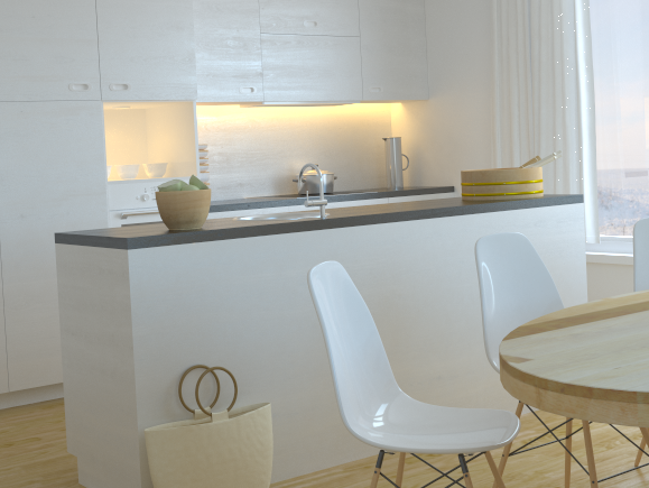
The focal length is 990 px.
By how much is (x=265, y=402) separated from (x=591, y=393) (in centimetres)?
189

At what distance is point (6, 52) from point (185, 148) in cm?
121

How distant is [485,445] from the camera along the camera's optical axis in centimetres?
242

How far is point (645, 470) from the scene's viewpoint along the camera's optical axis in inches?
147

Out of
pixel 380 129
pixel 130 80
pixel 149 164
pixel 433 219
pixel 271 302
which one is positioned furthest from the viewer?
pixel 380 129

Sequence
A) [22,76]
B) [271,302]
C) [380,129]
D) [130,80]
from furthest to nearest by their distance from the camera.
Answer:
[380,129] > [130,80] > [22,76] > [271,302]

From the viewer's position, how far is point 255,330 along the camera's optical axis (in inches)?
142

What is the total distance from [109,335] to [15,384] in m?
1.71

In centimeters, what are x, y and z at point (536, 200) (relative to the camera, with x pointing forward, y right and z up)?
(456, 95, 20)

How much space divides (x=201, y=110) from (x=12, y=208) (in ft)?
5.58

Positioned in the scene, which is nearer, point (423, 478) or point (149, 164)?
point (423, 478)

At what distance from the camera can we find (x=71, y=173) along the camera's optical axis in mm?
5039

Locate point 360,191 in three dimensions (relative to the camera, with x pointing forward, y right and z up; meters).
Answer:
(6.72, 0.24, 0.36)

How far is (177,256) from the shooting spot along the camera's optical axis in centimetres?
339

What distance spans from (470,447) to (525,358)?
34cm

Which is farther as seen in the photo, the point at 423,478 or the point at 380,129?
the point at 380,129

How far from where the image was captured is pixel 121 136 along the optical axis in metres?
5.85

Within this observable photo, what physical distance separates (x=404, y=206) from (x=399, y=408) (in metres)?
1.72

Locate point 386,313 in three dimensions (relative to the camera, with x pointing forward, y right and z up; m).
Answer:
(4.01, 0.24, -0.28)

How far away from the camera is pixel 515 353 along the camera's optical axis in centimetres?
225

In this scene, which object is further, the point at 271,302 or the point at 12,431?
the point at 12,431

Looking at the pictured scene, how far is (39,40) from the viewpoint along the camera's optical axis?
4.90 meters

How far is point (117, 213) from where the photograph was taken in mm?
5236
